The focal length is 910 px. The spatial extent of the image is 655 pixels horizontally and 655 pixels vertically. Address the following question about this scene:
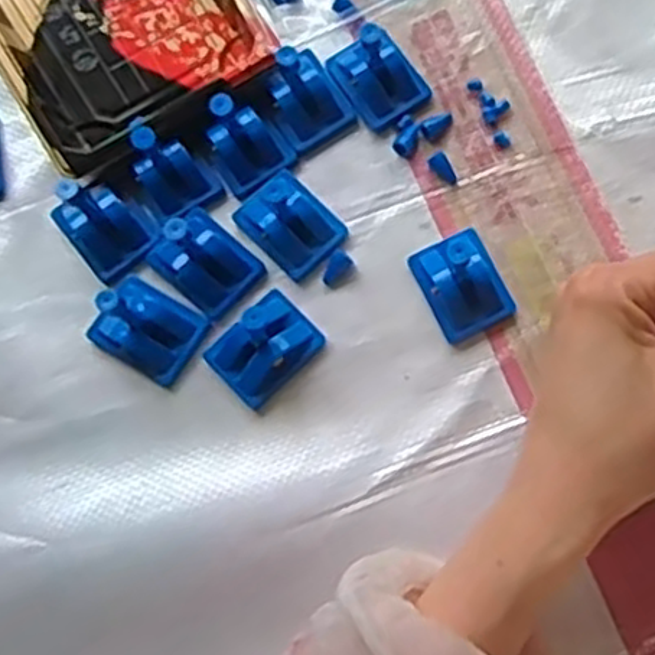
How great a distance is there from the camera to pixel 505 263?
0.40 metres

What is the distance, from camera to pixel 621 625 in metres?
0.36

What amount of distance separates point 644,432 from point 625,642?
108 millimetres

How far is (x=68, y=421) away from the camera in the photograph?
415 mm

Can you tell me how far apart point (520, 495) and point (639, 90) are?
21.4 cm

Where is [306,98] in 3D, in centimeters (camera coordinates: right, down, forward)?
(-0.9, -10.6, 42.4)

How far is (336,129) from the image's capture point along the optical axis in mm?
429

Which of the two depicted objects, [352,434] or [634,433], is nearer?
[634,433]

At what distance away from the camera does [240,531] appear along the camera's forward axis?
1.269ft

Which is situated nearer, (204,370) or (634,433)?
(634,433)

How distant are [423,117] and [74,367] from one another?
7.61 inches

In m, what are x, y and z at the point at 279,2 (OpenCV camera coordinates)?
(-0.023, -0.160, 0.450)

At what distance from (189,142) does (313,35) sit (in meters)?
0.08

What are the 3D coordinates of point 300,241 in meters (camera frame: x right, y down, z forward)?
(-0.011, -0.038, 0.408)

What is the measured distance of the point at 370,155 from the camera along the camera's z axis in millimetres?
427

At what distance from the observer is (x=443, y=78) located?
0.43m

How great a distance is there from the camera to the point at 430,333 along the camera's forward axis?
0.40m

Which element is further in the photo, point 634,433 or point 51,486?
point 51,486

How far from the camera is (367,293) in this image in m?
0.41

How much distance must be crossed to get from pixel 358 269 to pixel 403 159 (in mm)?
57

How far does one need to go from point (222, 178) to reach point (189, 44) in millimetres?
72
